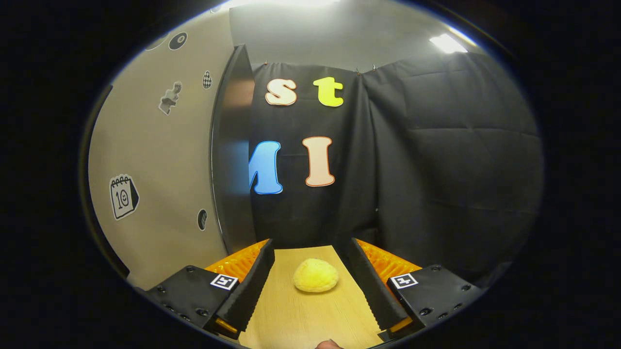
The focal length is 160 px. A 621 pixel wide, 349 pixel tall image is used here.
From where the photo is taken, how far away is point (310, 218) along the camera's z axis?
0.897 m

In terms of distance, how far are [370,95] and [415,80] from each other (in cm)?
37.3

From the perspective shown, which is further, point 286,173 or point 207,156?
point 286,173

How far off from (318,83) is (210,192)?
1.036 meters

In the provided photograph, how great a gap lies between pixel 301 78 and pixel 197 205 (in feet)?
3.569

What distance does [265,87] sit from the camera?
83.2 cm

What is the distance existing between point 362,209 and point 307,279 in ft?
2.027

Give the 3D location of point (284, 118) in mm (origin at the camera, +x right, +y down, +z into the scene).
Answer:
(-162, -401, 849)

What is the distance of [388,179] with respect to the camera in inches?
31.82

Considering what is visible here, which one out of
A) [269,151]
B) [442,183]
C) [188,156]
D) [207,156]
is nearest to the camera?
[188,156]

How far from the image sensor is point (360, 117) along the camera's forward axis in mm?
918

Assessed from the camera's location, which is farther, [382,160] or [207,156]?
[382,160]

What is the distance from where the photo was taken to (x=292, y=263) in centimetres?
63.5

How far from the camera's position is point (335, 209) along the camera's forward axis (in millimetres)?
940

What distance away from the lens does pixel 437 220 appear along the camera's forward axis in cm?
55.0

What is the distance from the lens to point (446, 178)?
52.3 centimetres

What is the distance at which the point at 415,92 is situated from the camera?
600mm

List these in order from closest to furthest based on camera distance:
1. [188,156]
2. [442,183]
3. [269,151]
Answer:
[188,156] → [442,183] → [269,151]

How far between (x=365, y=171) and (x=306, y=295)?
79.2 cm

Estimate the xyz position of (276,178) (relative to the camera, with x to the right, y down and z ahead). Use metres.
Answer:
(-0.189, 0.000, 0.822)

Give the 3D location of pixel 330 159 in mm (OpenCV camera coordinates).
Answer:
(111, -126, 908)

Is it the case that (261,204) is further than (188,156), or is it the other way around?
(261,204)

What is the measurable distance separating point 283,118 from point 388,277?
93.0cm
